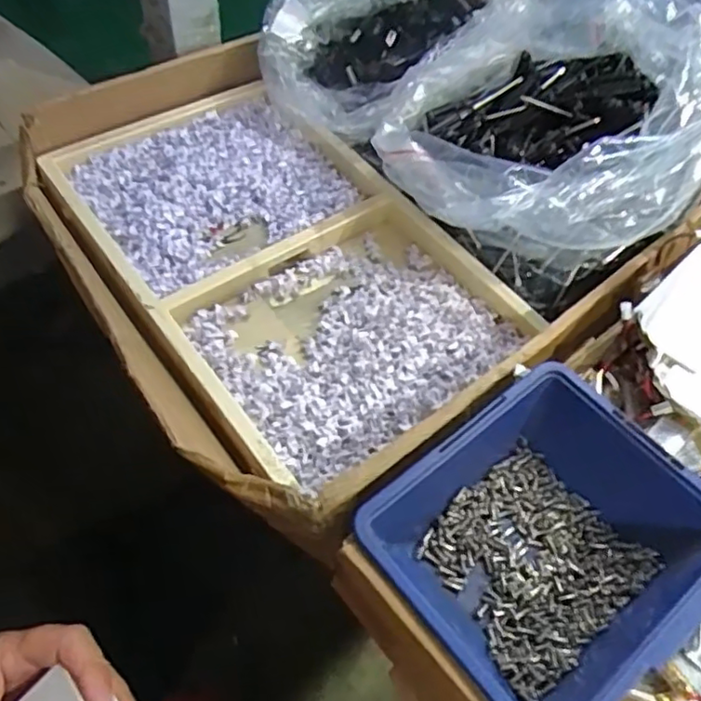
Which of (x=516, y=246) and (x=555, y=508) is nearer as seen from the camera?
(x=555, y=508)

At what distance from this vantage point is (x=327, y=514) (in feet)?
0.98

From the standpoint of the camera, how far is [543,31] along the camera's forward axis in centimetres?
43.3

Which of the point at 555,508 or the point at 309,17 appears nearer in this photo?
the point at 555,508

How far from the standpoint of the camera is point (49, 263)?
459mm

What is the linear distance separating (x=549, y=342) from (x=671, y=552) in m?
0.12

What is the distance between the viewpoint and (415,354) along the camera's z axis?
38.6cm

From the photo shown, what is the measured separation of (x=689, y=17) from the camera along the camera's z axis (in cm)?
35.1

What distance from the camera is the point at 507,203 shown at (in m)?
0.36

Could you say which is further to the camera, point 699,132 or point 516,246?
point 516,246

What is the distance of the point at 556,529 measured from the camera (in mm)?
336

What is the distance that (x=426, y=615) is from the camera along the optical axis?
266mm

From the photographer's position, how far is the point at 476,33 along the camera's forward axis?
0.45 meters

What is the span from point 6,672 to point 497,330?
33.4cm

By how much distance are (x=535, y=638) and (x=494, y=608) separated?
0.02 metres

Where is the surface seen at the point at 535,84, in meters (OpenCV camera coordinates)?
(0.131, -0.189, 0.454)

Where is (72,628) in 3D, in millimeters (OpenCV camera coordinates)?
(-145, 145, 334)

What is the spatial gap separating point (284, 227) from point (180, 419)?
0.17 meters

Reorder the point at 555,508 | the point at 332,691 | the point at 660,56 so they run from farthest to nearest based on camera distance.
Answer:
1. the point at 332,691
2. the point at 660,56
3. the point at 555,508

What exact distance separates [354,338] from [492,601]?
16.8cm

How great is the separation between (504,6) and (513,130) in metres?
0.09

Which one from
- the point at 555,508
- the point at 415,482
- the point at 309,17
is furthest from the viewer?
the point at 309,17

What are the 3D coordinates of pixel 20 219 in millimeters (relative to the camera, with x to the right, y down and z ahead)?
(-239, -95, 463)
